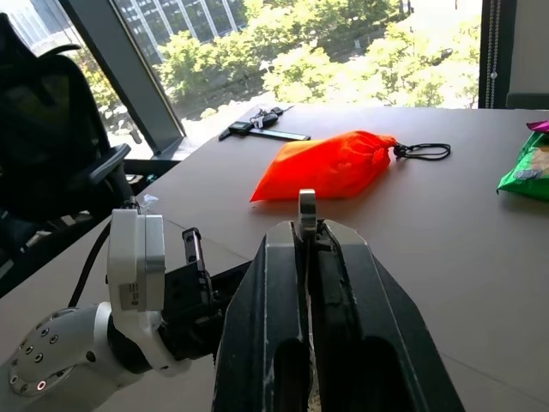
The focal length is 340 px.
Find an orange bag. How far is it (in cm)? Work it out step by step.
Pixel: (336, 166)
Edges: (262, 179), (388, 157)
Apparent span = sqrt((388 - 262)**2 + (179 - 157)**2) = 128 px
Physical span ~ 18.3 cm
Depth = focal length * physical span / apparent span = 340 * 18.3 / 128 = 48.6 cm
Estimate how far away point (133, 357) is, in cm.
21.3
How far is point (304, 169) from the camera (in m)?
0.47
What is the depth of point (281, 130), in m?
0.71
